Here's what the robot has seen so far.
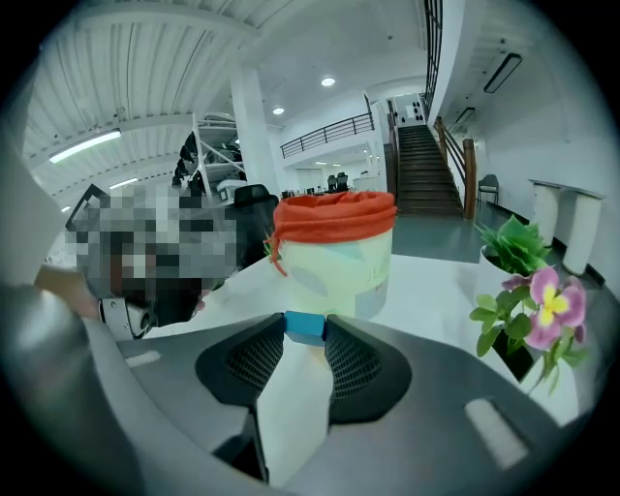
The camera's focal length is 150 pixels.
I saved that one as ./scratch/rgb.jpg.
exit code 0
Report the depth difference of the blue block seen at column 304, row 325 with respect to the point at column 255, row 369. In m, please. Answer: 0.030 meters
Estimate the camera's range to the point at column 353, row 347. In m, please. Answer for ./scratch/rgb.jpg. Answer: 0.067 meters
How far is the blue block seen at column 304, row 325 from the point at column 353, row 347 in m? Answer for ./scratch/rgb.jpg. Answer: 0.041 meters
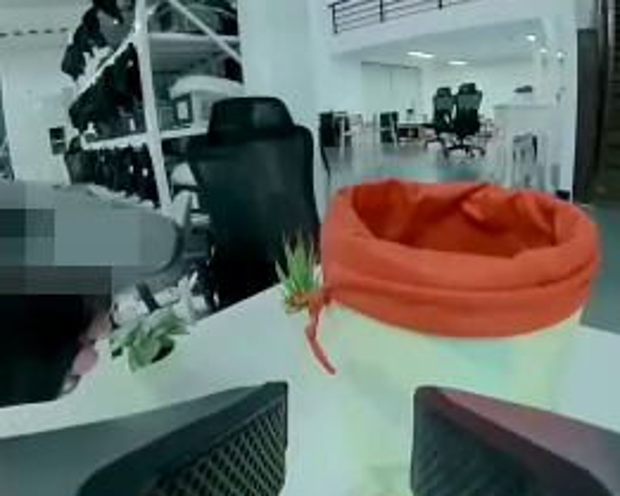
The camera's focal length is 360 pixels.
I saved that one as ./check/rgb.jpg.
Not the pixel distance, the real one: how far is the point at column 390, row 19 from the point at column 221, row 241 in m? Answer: 5.510 meters
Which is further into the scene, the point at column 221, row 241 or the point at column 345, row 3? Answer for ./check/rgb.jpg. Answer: The point at column 345, row 3
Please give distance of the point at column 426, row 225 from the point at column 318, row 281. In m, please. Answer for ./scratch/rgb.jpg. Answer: 2.405 meters
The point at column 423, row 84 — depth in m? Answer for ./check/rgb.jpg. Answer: 5.288 meters
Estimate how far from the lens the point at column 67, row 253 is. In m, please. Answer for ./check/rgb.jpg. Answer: 0.120 meters
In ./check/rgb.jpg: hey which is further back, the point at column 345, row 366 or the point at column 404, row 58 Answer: The point at column 404, row 58
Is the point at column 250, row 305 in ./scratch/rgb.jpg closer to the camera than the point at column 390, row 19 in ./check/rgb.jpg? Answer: Yes
